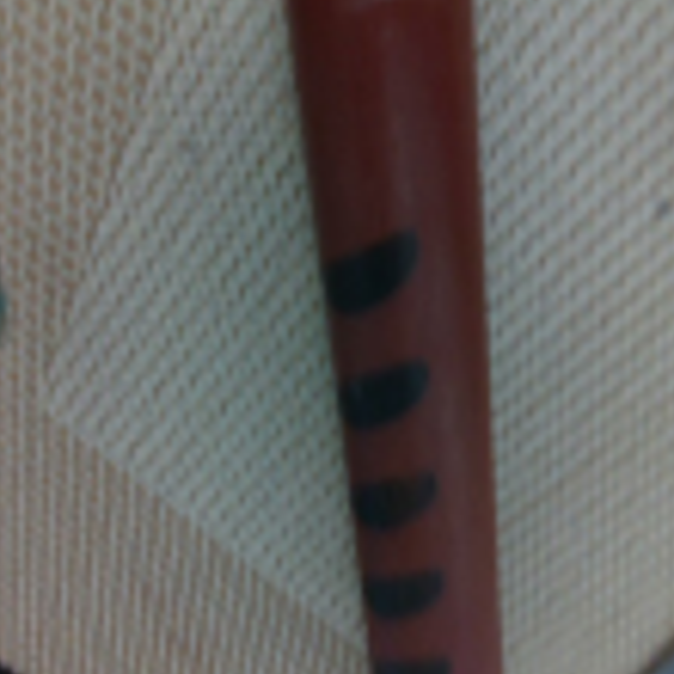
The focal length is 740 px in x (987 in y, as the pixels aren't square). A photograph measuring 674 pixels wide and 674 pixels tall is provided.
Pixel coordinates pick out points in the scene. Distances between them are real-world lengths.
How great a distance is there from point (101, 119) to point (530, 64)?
0.05 metres

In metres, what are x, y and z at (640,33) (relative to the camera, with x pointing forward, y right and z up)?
(0.094, 0.038, 0.028)

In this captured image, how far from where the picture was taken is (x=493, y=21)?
0.302 feet

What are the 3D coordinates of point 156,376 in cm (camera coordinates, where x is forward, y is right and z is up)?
(11.1, -2.7, -0.4)

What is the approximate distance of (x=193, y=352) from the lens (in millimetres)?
110

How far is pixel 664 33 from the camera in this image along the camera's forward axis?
0.310ft

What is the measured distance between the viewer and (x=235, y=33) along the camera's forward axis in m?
0.09

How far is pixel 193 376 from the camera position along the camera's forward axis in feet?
0.37

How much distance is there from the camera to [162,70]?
94 mm

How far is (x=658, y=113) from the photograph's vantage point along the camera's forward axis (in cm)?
9.8

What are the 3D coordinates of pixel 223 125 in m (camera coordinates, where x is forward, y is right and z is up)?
(0.098, -0.015, 0.021)

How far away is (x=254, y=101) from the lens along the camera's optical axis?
0.10m

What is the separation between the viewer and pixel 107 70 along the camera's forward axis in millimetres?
94
